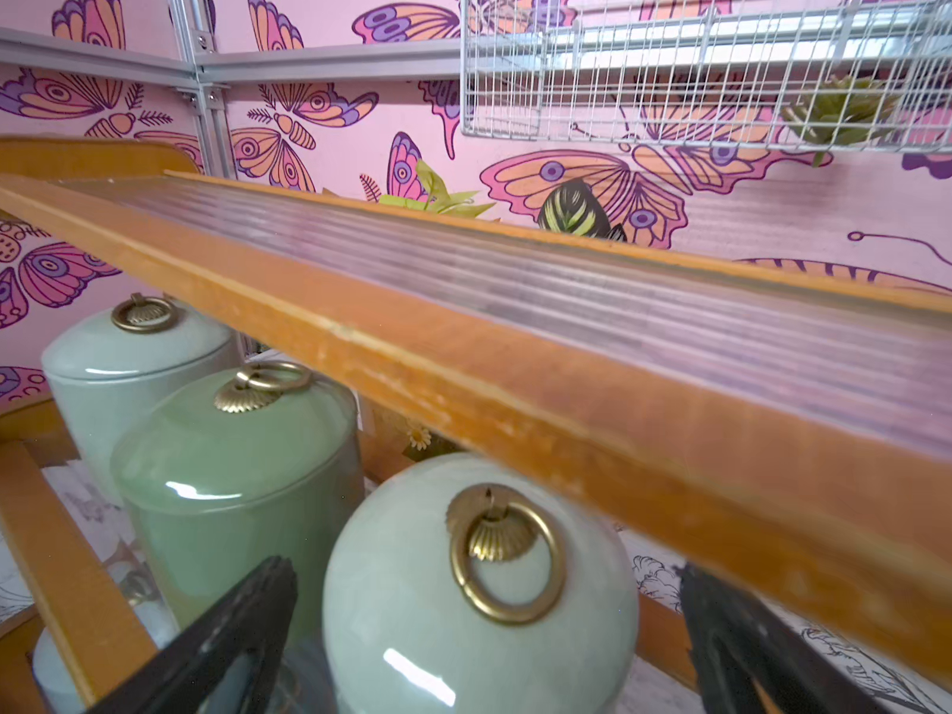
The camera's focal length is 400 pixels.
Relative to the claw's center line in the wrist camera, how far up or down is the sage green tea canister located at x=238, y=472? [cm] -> Shift 0.3 cm up to line up.
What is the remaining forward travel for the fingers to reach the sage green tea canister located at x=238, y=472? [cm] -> About 3.0 cm, forward only.
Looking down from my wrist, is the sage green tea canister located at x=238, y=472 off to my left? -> Yes
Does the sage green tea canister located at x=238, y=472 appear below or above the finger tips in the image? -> The sage green tea canister located at x=238, y=472 appears above the finger tips in the image.
